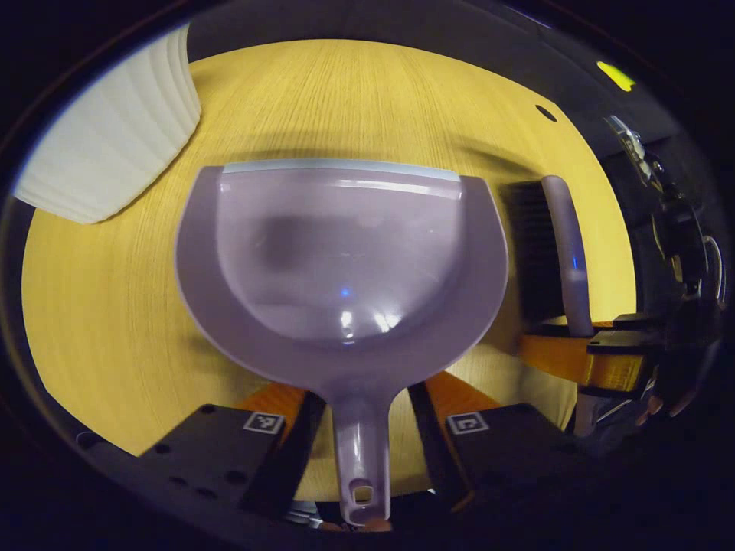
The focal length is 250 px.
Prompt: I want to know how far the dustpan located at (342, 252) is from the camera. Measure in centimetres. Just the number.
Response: 16.2

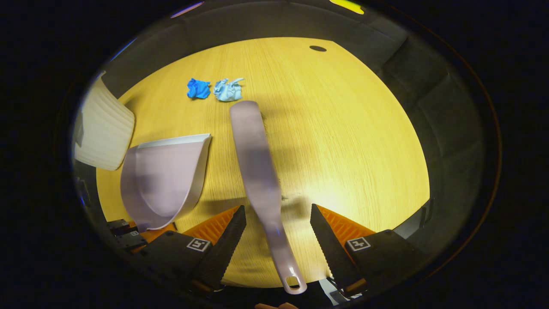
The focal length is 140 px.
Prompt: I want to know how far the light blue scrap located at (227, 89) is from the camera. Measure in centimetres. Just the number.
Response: 19.9

